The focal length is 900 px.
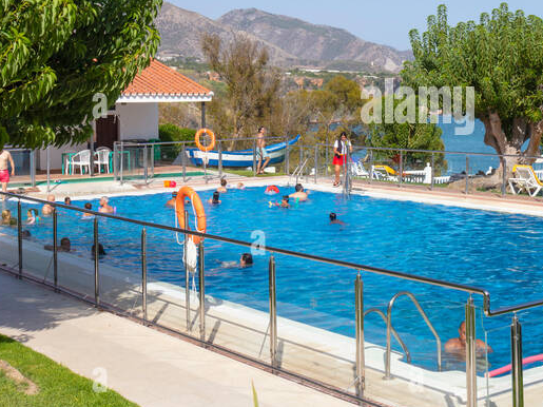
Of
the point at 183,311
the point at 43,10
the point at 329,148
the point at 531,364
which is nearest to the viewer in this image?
the point at 531,364

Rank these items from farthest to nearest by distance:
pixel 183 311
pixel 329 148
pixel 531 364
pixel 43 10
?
pixel 329 148 → pixel 183 311 → pixel 43 10 → pixel 531 364

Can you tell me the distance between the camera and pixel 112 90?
1021cm

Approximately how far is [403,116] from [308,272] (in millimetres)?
24942

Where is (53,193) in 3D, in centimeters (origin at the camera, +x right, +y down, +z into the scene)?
(-558, -30, 2476)

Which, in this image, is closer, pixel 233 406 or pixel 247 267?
pixel 233 406

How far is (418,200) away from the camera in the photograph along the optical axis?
22.6 m

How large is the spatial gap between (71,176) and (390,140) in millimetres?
29927

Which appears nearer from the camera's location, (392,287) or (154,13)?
(392,287)

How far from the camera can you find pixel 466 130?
30339mm

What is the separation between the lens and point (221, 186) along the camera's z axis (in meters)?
26.4

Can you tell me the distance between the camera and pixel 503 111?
29.2m

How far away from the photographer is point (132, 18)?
1050 centimetres

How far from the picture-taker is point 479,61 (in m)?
29.0

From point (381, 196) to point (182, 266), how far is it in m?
13.8

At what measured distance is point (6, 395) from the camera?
838 centimetres

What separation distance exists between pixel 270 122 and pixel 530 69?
19703 millimetres

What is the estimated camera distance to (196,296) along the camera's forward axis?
1019 centimetres

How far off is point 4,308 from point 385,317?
237 inches

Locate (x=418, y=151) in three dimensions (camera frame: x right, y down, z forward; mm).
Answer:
(4034, -1436, 24552)

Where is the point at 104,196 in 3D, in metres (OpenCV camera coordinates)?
(-4.30, -0.21, 24.86)

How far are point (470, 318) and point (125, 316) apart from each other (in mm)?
5505
